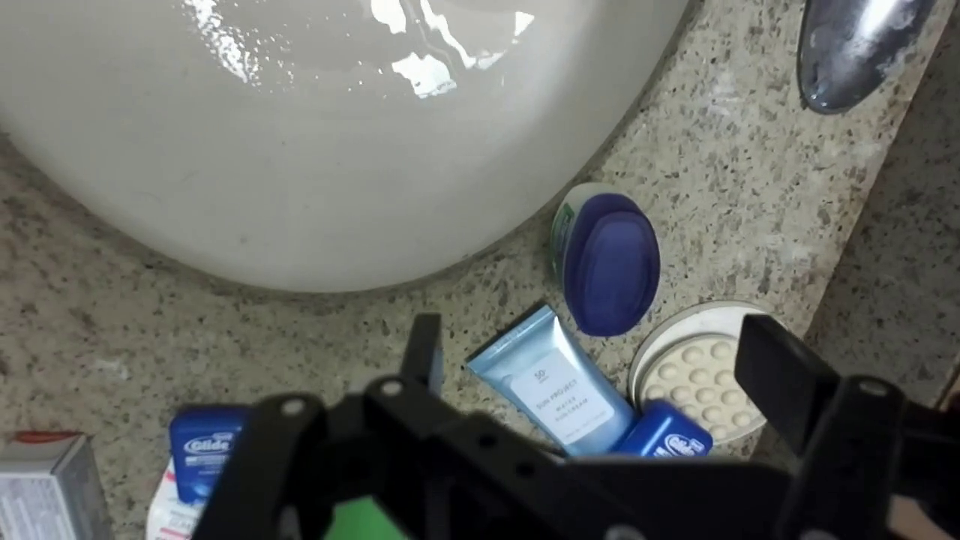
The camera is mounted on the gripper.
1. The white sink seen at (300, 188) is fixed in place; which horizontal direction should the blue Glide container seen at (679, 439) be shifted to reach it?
left
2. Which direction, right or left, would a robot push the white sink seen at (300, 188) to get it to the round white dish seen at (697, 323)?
right
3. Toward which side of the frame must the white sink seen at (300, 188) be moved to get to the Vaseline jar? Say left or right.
right
